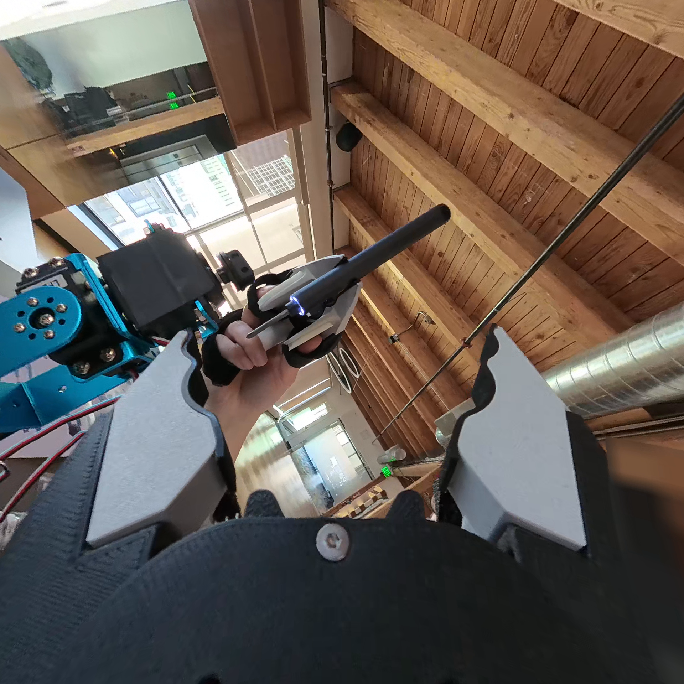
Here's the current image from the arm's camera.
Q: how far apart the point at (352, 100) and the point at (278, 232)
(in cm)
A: The direct distance between the point at (352, 100) and the point at (278, 232) works out to 215 cm.
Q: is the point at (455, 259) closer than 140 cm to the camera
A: no
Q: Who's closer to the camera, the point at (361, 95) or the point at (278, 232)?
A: Of the point at (361, 95) and the point at (278, 232), the one in front from the camera's view is the point at (361, 95).
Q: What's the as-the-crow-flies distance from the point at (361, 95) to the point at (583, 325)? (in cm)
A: The segment joining the point at (361, 95) and the point at (583, 325) has a length of 297 cm.
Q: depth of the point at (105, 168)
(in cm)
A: The range from the camera to the point at (105, 168) is 236 cm.
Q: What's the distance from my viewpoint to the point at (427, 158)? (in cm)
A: The point at (427, 158) appears at a camera distance of 252 cm.
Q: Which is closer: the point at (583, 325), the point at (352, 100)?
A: Between the point at (583, 325) and the point at (352, 100), the one that comes first in depth is the point at (583, 325).
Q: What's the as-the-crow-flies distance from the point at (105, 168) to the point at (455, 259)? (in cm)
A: The distance of the point at (105, 168) from the point at (455, 259) is about 325 cm.
